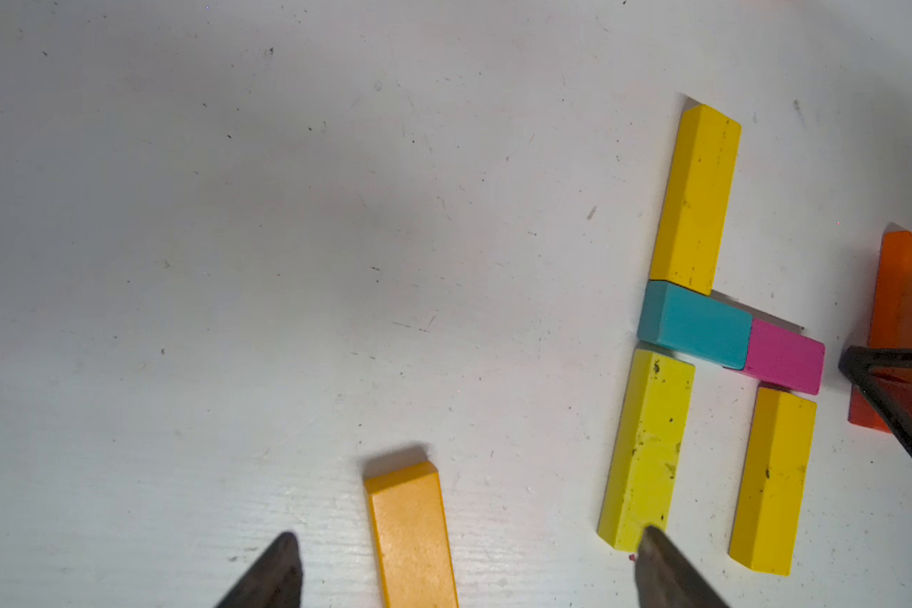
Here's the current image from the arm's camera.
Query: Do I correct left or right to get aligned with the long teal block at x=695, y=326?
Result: right
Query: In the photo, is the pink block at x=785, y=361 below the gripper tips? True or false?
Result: False
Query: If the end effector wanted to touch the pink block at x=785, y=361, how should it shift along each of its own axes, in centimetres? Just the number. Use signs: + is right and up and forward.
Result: (+17.5, -6.5, +15.1)
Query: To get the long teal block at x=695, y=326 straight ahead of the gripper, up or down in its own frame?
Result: down
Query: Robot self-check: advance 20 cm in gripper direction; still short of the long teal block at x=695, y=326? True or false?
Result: False
